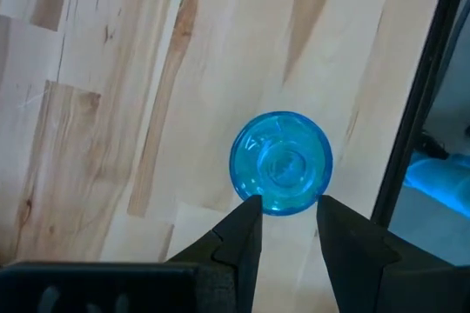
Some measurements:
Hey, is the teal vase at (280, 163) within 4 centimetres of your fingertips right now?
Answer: No.
